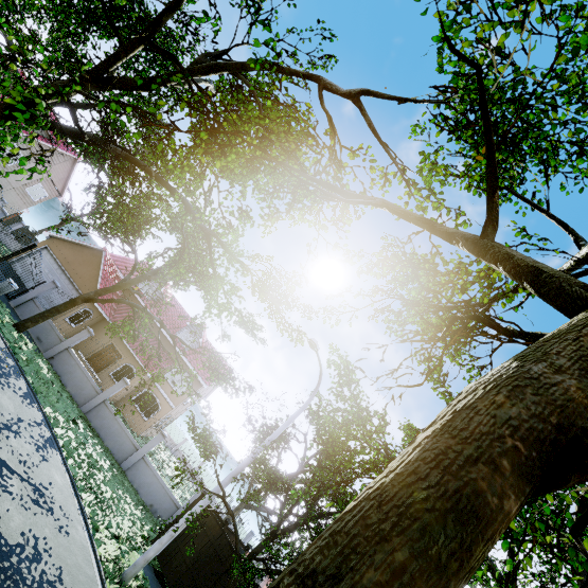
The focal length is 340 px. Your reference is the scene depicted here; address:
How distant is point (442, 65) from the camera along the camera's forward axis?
26.6 feet

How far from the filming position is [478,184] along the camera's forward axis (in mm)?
8552

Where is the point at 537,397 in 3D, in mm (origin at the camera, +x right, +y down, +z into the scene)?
(1104, 467, 1510)

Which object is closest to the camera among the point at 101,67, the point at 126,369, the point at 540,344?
the point at 540,344

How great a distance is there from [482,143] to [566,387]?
7785 millimetres

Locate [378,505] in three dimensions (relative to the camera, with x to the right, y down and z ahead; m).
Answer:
(0.32, 0.79, 1.28)

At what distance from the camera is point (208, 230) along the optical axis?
1064 cm

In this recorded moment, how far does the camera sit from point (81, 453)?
13996 millimetres

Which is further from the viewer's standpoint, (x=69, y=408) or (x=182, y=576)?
(x=69, y=408)

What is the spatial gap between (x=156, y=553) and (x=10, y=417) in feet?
19.8

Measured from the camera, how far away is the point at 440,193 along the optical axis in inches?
286

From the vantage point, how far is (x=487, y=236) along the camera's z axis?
4.05 m

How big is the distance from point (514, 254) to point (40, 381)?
18.5m

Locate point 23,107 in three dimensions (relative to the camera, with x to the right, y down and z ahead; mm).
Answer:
(-3524, -2447, 4494)

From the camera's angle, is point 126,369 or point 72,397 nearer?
point 72,397

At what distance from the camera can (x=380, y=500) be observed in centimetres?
130

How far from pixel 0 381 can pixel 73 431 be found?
4.56m

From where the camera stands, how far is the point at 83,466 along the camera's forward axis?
13320 millimetres

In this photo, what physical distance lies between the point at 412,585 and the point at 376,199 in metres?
5.93

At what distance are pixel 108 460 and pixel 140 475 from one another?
7.47 ft

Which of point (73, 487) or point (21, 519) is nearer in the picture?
point (21, 519)

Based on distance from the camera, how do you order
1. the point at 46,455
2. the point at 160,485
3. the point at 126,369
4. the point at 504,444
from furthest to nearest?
the point at 126,369 > the point at 160,485 > the point at 46,455 > the point at 504,444

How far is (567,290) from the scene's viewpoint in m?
2.51
